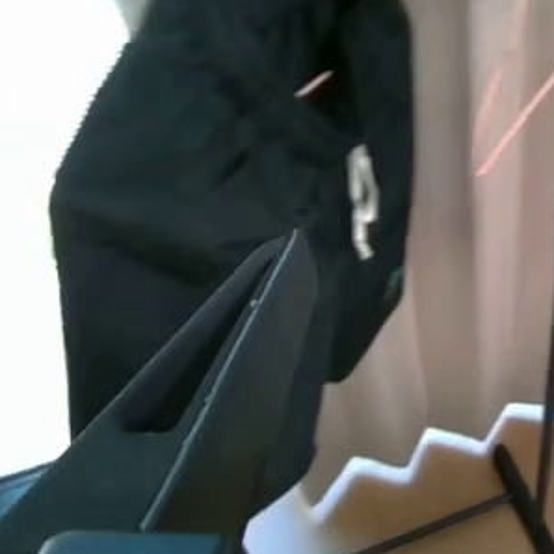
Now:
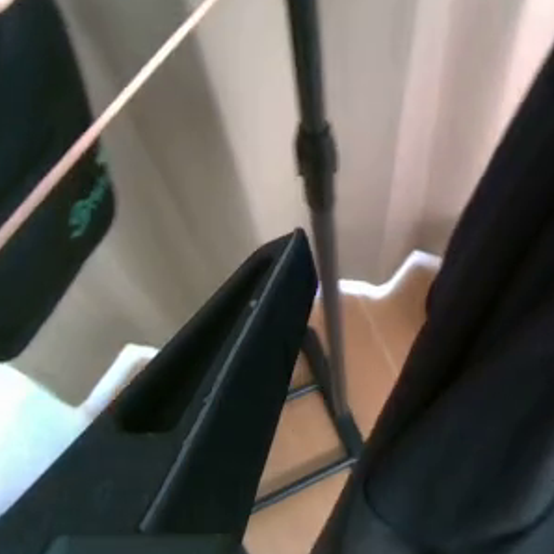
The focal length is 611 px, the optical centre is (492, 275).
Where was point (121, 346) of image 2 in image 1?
[351, 456]
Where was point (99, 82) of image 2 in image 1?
hidden
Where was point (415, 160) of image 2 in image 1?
out of view
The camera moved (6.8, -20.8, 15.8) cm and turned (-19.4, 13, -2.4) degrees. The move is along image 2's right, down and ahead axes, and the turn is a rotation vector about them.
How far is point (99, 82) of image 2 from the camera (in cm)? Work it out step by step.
In image 1: hidden, so can't triangulate
Depth: about 65.1 cm
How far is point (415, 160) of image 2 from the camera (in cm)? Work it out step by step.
In image 1: out of view, so can't triangulate
Depth: about 106.9 cm
